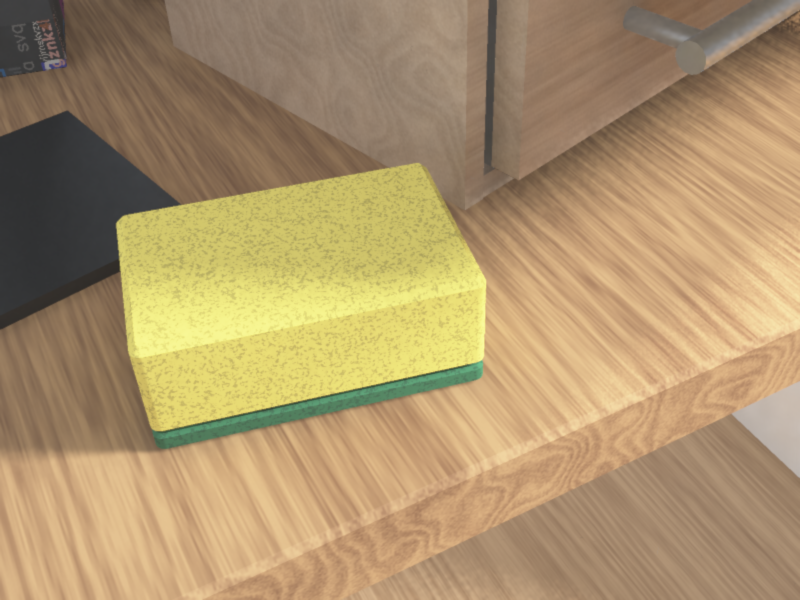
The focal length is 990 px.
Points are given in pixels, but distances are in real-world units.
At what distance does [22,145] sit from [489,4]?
180 millimetres

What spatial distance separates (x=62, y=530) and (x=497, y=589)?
967mm

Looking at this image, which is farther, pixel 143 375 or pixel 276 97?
pixel 276 97

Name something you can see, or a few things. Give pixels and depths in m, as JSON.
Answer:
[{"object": "sponge", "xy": [298, 303], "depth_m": 0.246}]

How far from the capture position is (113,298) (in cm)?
30.5

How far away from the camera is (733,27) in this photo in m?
0.311

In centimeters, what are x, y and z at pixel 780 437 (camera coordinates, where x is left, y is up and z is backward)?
(-48.2, -17.4, -125.9)

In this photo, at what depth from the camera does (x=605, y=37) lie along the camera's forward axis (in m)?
0.323

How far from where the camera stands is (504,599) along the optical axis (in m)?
1.137

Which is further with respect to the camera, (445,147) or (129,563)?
(445,147)

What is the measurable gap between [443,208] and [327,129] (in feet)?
0.369

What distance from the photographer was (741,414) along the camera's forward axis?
1.316 metres

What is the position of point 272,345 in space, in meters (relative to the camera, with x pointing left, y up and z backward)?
(0.031, -0.011, -0.245)

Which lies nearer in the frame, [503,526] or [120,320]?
[120,320]

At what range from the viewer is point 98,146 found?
362 mm

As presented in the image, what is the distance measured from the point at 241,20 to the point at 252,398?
0.600 ft

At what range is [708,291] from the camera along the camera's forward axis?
0.299 m

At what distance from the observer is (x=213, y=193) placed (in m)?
0.345
